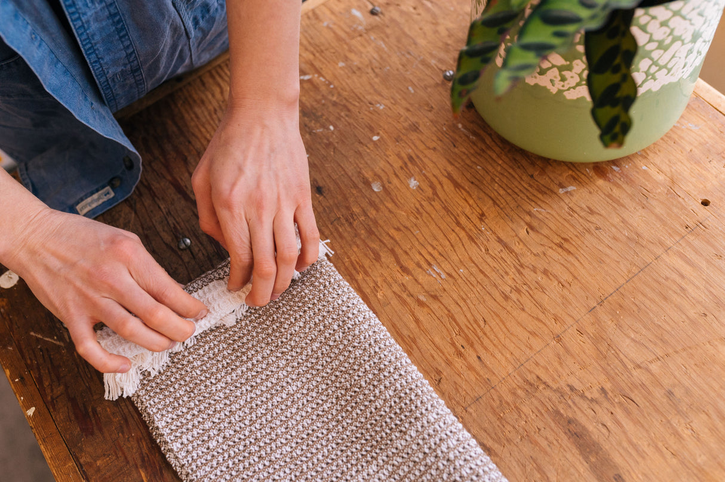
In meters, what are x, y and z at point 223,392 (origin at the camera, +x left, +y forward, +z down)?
(0.12, 0.42, 0.14)

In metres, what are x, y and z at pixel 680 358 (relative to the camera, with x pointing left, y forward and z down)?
(-0.29, 0.44, 0.11)

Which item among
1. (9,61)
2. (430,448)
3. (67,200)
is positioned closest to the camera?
(430,448)

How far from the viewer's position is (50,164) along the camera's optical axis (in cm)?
57

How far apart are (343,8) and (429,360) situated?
1.66ft

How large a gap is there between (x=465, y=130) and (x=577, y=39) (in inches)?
7.7

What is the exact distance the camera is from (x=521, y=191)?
0.53 m

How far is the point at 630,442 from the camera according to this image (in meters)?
0.41

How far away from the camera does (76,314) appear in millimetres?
411

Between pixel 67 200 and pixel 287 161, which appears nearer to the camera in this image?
pixel 287 161

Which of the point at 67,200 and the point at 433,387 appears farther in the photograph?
the point at 67,200

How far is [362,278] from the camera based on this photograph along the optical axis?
499mm

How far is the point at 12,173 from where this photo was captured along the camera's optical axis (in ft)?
1.99

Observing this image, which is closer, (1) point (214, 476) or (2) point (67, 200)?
(1) point (214, 476)

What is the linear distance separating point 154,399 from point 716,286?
0.54 meters

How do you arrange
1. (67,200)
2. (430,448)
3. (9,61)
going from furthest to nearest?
1. (67,200)
2. (9,61)
3. (430,448)

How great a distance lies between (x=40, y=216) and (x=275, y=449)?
11.7 inches

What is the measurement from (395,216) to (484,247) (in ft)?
0.33

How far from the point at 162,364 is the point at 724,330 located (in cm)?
52

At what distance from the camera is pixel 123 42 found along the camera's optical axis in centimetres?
50

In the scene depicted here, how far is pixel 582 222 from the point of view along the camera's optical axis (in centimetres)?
50

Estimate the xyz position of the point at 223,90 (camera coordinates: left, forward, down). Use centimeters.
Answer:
(19, 63, -20)

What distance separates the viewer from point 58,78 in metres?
0.46
